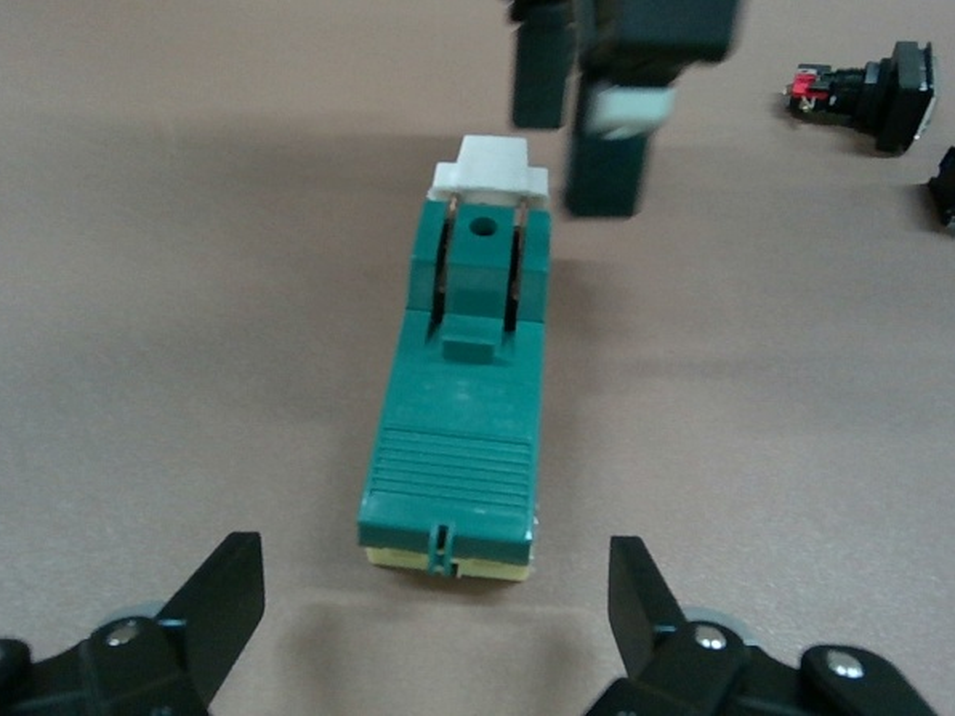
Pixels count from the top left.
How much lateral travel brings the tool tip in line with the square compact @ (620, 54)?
I can't find the square compact in this picture.

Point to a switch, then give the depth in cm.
(457, 382), 17.4 cm

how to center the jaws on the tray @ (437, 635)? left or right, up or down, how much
I can't spot any tray.

